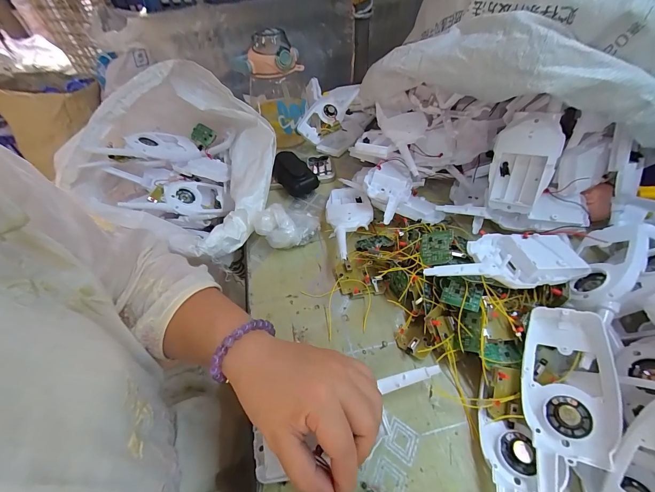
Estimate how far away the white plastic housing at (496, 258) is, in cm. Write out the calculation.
Edges: (424, 269), (590, 271)
Physical size ≈ 16.3 cm
Size in the image = √((590 - 424)² + (271 - 269)²) = 166 px
Focal length ≈ 300 px
Distance from the camera = focal length × physical size / size in the image = 300 × 16.3 / 166 = 29.5 cm
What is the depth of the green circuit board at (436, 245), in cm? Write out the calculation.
Edges: (437, 230), (436, 265)
Physical size ≈ 3.8 cm
Size in the image = √((437 - 436)² + (265 - 230)²) = 35 px
Distance from the camera = focal length × physical size / size in the image = 300 × 3.8 / 35 = 32.6 cm
